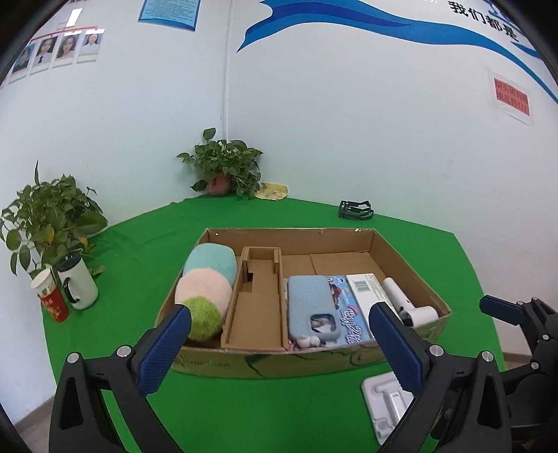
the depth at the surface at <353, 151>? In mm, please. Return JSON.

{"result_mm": 878}

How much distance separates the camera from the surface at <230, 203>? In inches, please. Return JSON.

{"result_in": 40.8}

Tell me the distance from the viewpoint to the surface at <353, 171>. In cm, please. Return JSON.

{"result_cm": 91.8}

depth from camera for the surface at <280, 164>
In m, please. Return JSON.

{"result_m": 1.099}

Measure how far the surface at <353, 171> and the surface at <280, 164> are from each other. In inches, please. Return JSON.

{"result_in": 15.4}

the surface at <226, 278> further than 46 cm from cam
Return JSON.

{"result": false}

